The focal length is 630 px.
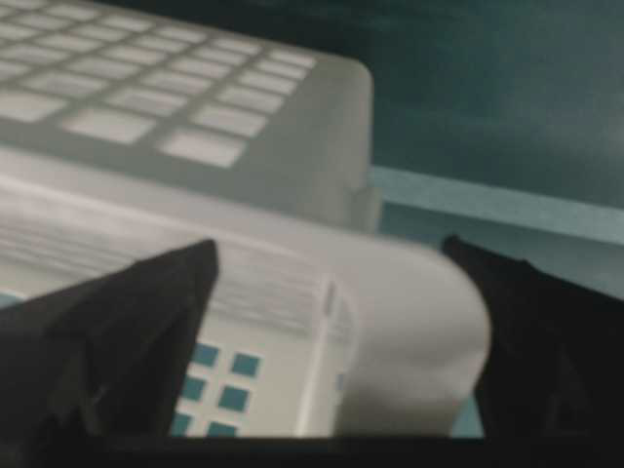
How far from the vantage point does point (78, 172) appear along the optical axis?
0.08 metres

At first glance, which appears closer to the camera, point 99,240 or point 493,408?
point 493,408

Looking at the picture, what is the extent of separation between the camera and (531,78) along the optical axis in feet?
0.60

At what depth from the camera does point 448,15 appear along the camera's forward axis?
178 millimetres

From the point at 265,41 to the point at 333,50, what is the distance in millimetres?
21

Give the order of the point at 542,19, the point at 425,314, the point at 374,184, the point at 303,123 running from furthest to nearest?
the point at 374,184, the point at 542,19, the point at 303,123, the point at 425,314

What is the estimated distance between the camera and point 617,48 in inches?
6.87

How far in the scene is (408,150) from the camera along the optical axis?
200mm

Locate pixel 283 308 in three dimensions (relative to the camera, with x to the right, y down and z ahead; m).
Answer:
(-0.009, 0.024, 0.231)

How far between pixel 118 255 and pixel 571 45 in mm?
167

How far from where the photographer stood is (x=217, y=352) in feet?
0.78

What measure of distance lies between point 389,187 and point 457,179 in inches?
0.86

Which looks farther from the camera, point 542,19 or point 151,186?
point 542,19

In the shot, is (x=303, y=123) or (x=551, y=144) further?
(x=551, y=144)

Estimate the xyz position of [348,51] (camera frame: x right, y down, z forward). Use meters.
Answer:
(0.012, -0.057, 0.187)

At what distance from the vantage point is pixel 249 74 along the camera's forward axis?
0.481ft

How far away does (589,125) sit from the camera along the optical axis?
18.7 cm

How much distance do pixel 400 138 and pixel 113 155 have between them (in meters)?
0.12

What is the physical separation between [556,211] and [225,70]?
11.7 centimetres

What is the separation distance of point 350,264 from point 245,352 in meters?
0.16

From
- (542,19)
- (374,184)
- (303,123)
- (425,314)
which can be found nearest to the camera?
(425,314)

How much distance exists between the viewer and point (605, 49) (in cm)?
17.5

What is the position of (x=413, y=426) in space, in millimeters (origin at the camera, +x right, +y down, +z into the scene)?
(14, 24, 84)
